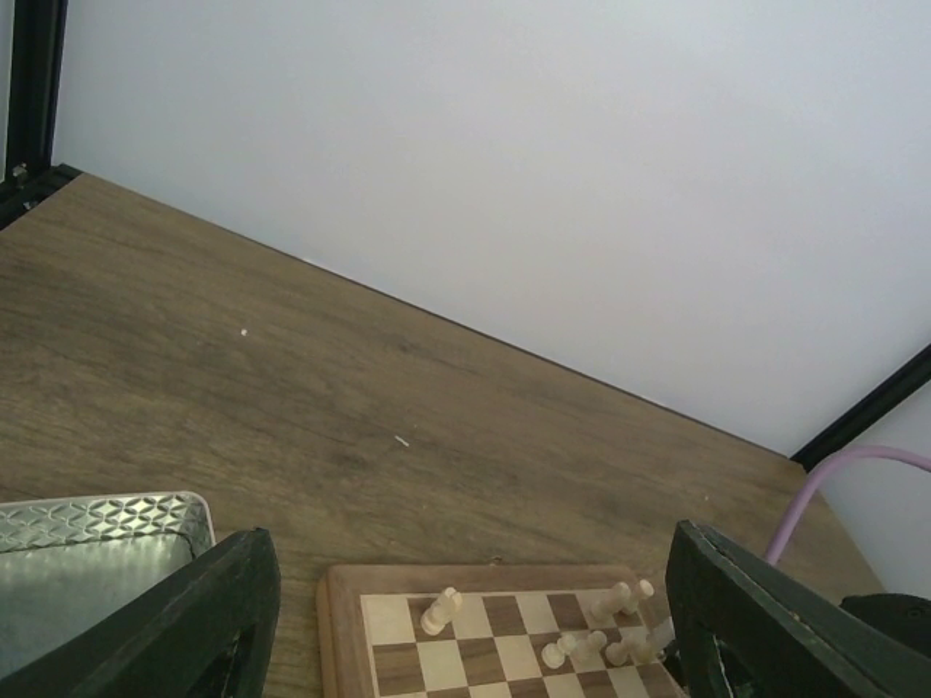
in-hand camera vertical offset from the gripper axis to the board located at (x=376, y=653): Down 24.2 cm
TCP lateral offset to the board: Left 5.9 cm
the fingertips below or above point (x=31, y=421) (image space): Below
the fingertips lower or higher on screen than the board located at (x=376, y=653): Higher
